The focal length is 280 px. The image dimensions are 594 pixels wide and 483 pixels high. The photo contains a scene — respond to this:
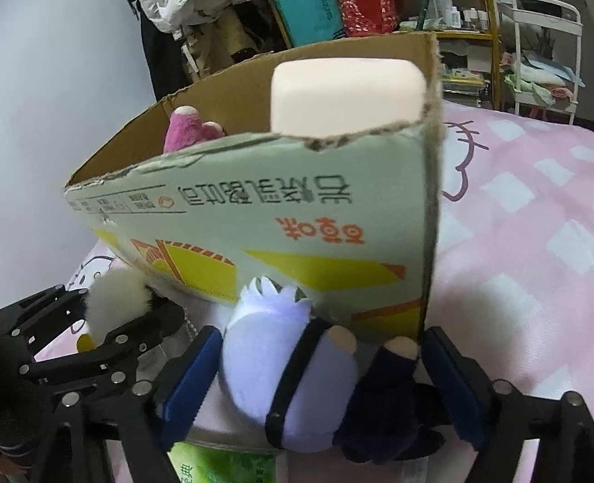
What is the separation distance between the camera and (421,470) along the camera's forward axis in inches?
3.29

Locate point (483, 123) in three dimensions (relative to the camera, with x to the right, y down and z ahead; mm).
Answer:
(185, -124, 222)

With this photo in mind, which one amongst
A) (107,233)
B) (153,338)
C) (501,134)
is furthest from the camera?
(501,134)

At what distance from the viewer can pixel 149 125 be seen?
0.227 m

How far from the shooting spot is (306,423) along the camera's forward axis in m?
0.079

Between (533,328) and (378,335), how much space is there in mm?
86

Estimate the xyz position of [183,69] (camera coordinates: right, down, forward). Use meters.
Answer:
(-0.411, -0.604, 0.802)

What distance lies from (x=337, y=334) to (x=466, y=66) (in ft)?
3.258

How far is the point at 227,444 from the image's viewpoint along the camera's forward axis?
0.120 meters

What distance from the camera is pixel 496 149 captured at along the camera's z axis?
195mm

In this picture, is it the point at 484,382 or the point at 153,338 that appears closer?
the point at 484,382

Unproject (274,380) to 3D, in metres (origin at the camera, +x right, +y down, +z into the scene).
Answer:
(-0.008, 0.045, 0.084)

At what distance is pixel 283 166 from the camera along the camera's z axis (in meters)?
0.062

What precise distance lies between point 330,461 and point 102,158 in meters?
0.265

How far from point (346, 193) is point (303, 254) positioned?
3.1cm

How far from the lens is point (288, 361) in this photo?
0.284 ft

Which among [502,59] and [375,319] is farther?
[502,59]

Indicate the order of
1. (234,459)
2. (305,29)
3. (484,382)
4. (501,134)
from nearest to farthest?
(484,382) < (234,459) < (501,134) < (305,29)

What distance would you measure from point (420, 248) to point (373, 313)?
0.142 ft

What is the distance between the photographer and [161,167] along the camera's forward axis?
77 mm

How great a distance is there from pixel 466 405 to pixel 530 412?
0.021m

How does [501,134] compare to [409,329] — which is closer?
[409,329]

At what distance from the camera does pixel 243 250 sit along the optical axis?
0.099 metres
